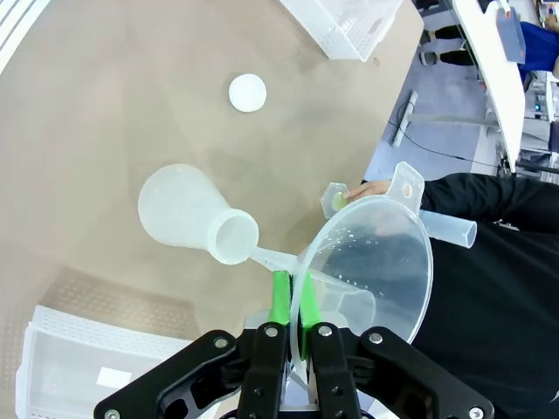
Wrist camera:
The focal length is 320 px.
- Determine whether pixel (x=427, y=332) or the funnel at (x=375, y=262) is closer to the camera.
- The funnel at (x=375, y=262).
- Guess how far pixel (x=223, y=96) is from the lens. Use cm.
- About 40.2 cm.
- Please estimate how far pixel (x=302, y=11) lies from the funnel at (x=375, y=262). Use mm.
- About 412 mm.
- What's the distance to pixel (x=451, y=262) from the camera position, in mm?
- About 488 mm.
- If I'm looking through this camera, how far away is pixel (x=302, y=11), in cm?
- About 41.5 cm.
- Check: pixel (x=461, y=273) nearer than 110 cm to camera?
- Yes.
